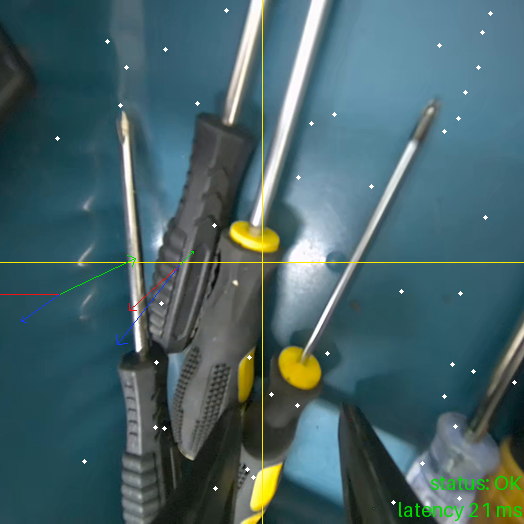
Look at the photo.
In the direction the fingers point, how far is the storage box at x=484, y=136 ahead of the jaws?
10 millimetres
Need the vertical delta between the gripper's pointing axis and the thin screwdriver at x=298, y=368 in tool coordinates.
up by 17 millimetres
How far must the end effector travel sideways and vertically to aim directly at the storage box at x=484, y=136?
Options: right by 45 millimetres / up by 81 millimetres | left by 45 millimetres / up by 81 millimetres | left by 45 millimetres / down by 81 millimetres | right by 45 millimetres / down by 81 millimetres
right by 45 millimetres / up by 81 millimetres
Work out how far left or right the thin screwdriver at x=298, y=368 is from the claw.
right by 3 millimetres
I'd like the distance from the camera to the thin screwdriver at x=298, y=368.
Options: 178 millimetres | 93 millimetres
93 millimetres
